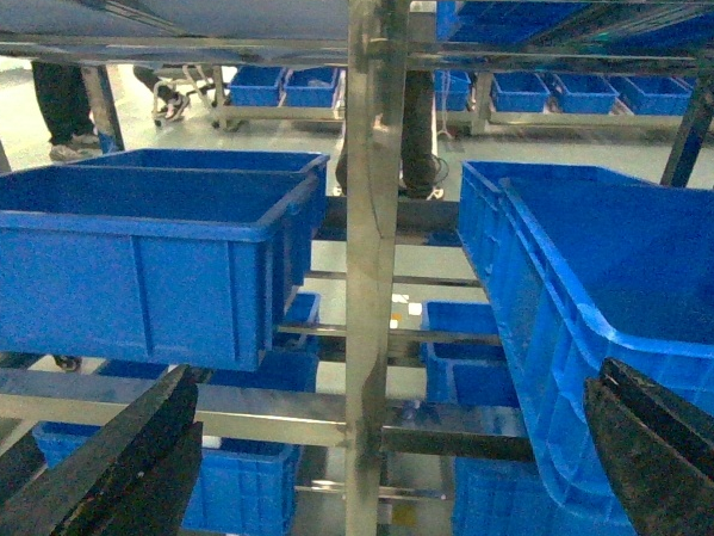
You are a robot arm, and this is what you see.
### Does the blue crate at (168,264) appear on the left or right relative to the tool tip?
left

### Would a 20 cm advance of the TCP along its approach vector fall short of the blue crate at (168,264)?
yes

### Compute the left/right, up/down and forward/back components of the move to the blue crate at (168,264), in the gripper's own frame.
left: 19.8 cm, down: 18.6 cm, forward: 35.2 cm

